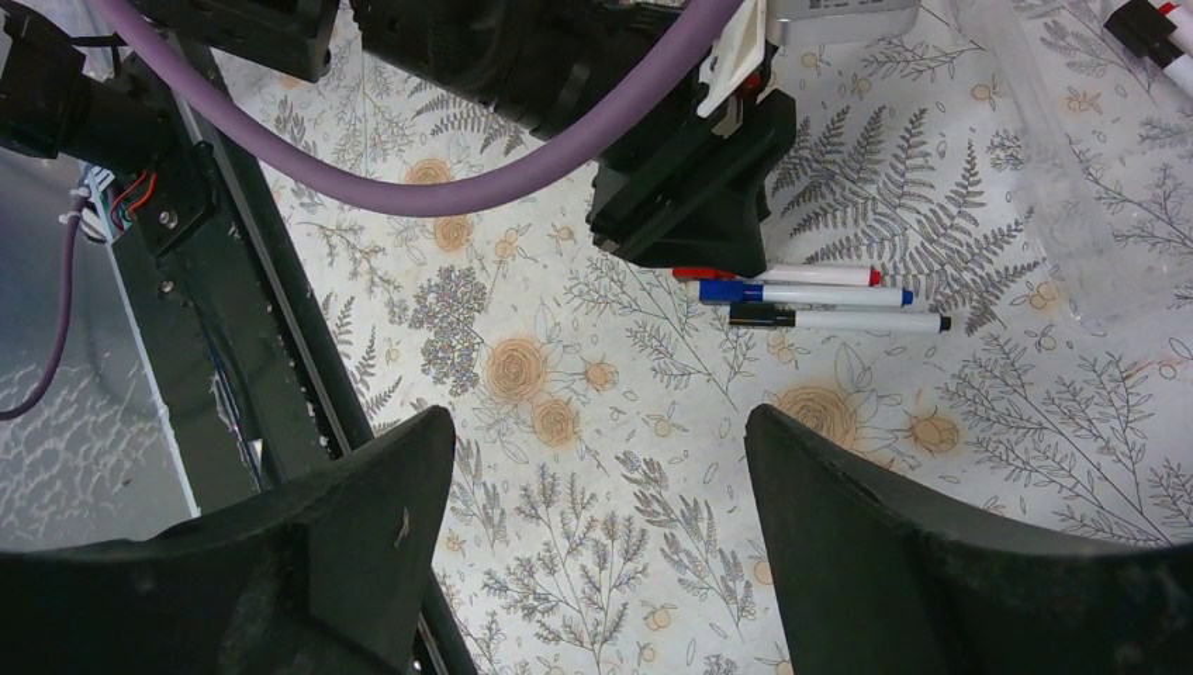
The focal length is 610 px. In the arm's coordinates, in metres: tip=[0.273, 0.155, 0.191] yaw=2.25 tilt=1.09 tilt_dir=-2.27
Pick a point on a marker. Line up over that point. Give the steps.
Marker: pixel (751, 315)
Spot straight below the gripper: (723, 439)
Offset right in the picture ≈ 0.020 m
Offset up in the picture ≈ 0.063 m
Picture right, in the arm's axes = (cos(yaw), sin(yaw)) = (cos(2.25), sin(2.25)) = (-0.628, 0.778)
Picture up, in the arm's axes = (-sin(yaw), cos(yaw)) = (-0.778, -0.628)
Move = offset right × picture right + offset up × picture up = 0.020 × (-0.628, 0.778) + 0.063 × (-0.778, -0.628) = (-0.062, -0.024) m
Goal = tip + move = (0.273, 0.155) + (-0.062, -0.024) = (0.211, 0.131) m
Length of the move = √((-0.062)² + (-0.024)²) = 0.066 m
Lined up before moving (within 0.02 m)? 0.066 ≥ 0.02, so no
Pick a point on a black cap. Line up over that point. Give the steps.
Black cap: pixel (1133, 31)
Spot straight below the gripper: (723, 439)
Offset right in the picture ≈ 0.194 m
Offset up in the picture ≈ 0.179 m
Picture right, in the arm's axes = (cos(yaw), sin(yaw)) = (cos(2.25), sin(2.25)) = (-0.628, 0.778)
Picture up, in the arm's axes = (-sin(yaw), cos(yaw)) = (-0.778, -0.628)
Move = offset right × picture right + offset up × picture up = 0.194 × (-0.628, 0.778) + 0.179 × (-0.778, -0.628) = (-0.261, 0.039) m
Goal = tip + move = (0.273, 0.155) + (-0.261, 0.039) = (0.012, 0.194) m
Length of the move = √((-0.261)² + 0.039²) = 0.264 m
Lined up before moving (within 0.02 m)? 0.264 ≥ 0.02, so no
